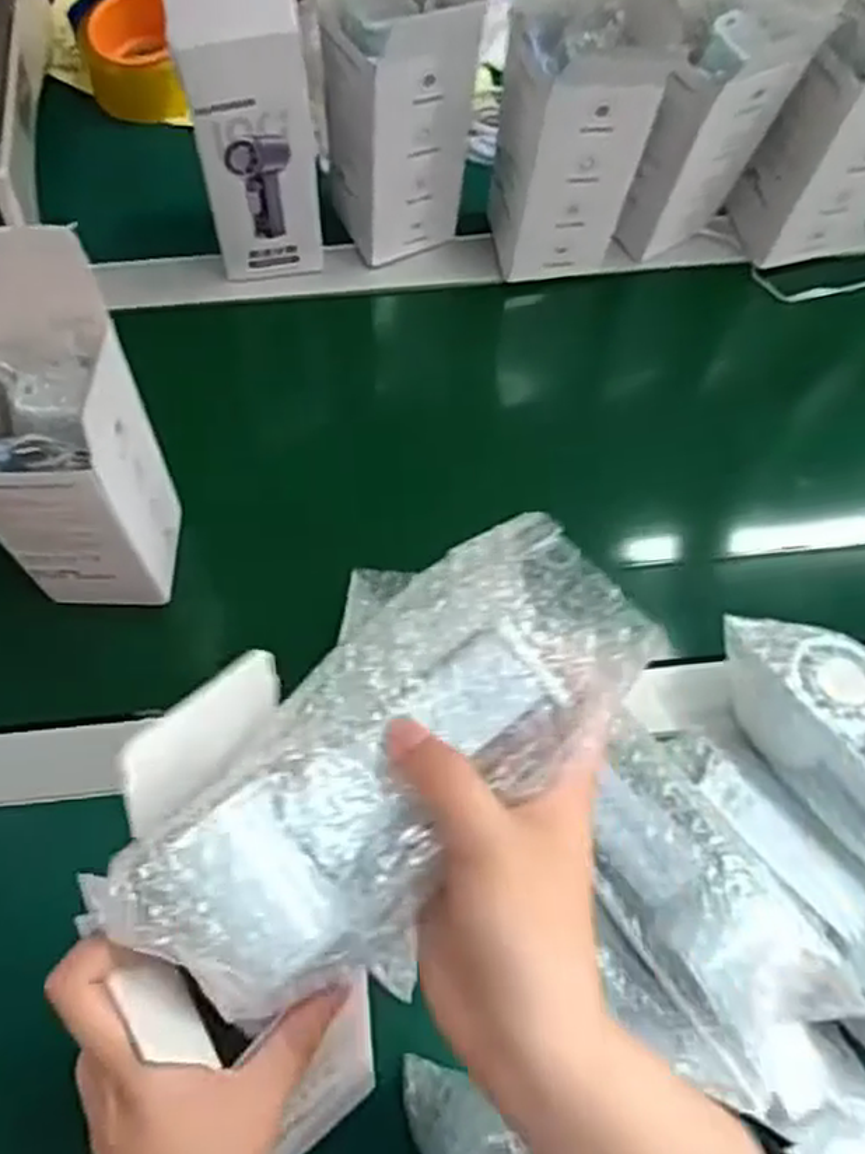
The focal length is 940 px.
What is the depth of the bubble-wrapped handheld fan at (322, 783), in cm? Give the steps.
Edges: (186, 973), (604, 572)
Actual size ≈ 19.6 cm
Apparent size = sqrt((604 - 186)^2 + (973 - 572)^2) = 579 px
Distance = focal length * actual size / apparent size = 940 * 19.6 / 579 = 31.8 cm
